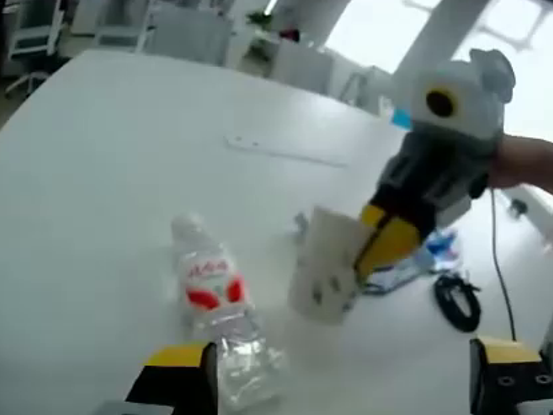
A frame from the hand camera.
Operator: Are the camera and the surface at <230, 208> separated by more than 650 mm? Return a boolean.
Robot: False
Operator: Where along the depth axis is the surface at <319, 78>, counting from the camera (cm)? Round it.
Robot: 169 cm.
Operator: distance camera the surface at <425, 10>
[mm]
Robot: 2448 mm.
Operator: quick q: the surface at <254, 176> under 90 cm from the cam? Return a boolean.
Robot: True
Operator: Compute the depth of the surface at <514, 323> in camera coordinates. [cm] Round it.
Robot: 38 cm.
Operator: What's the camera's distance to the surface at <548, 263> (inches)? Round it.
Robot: 32 in.
